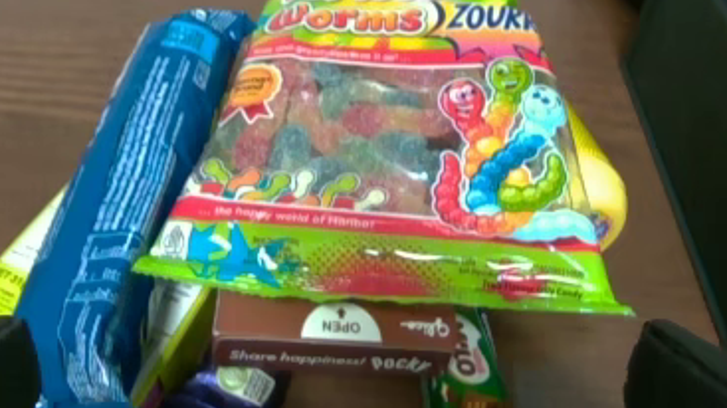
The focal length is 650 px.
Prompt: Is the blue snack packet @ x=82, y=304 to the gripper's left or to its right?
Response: left

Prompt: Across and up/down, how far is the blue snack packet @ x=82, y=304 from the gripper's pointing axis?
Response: 2.7 inches left and 2.1 inches down

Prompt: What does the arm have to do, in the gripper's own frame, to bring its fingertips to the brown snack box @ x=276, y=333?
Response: 0.6 inches left, 2.7 inches down and 2.9 inches forward

